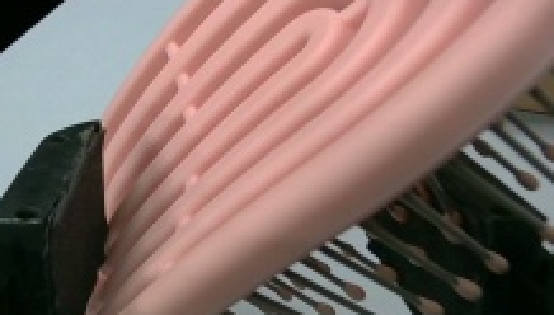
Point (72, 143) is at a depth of 0.099 meters.
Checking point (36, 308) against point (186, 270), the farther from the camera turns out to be point (36, 308).
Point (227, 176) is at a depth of 0.062 meters.
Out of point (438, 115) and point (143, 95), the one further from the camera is point (143, 95).
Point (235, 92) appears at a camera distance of 0.073 meters.
